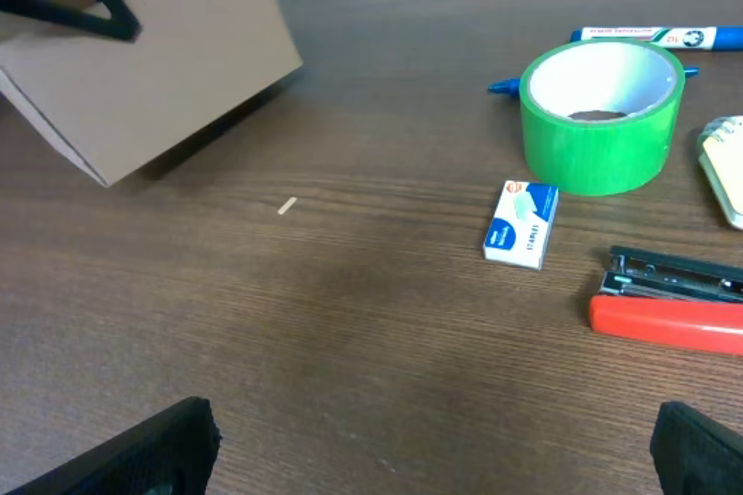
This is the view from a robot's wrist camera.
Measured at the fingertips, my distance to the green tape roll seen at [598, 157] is 20.1 cm.
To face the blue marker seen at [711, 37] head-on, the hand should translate 19.6 cm to the right and 7.7 cm up.
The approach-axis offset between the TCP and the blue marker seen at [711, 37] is 29.0 cm.
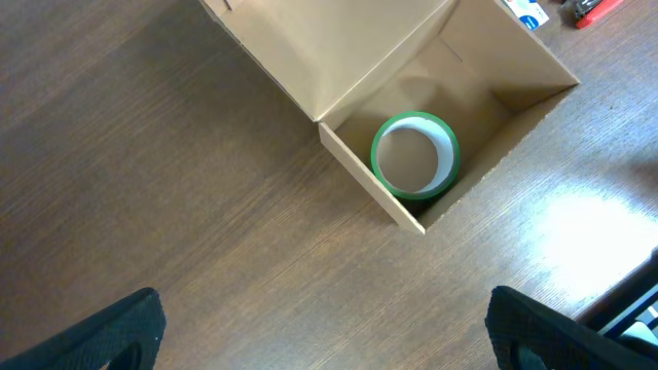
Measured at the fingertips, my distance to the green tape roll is 29.4 cm.
